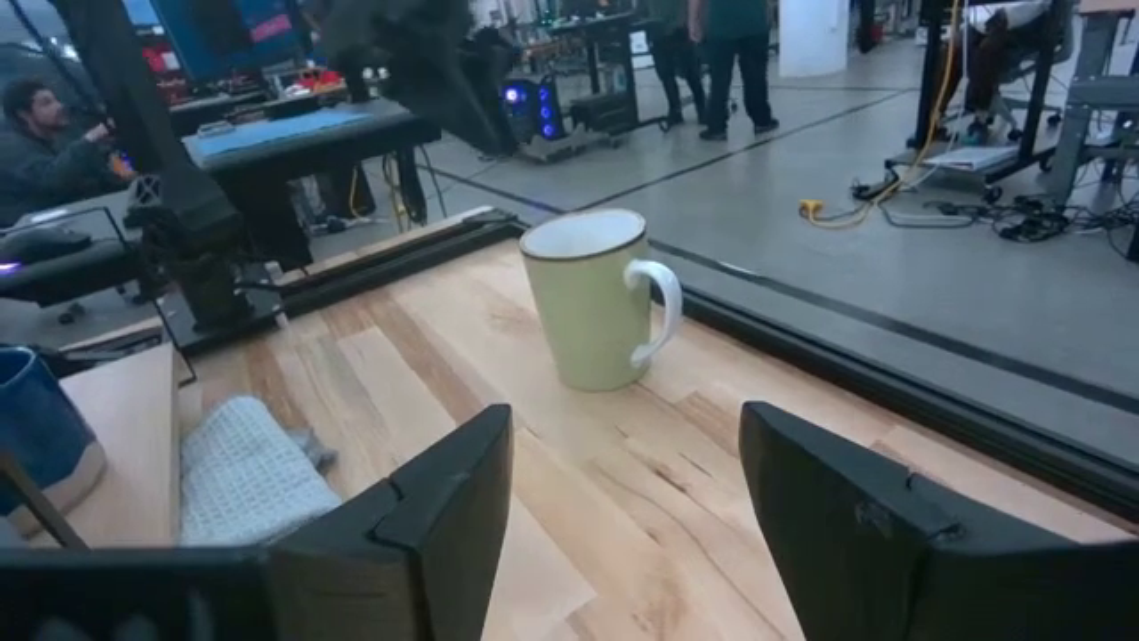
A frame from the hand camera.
In a per-half count of items, which half's total, right or left, does the navy mug at (48,442) not add to? right
Swiping on a touchscreen showing this image from the handle straight over to the navy mug at (48,442), would the swipe go left or right? left
Cropping slivers off the image's upper edge, which object is lost sooner, the navy mug at (48,442) or the handle? the handle
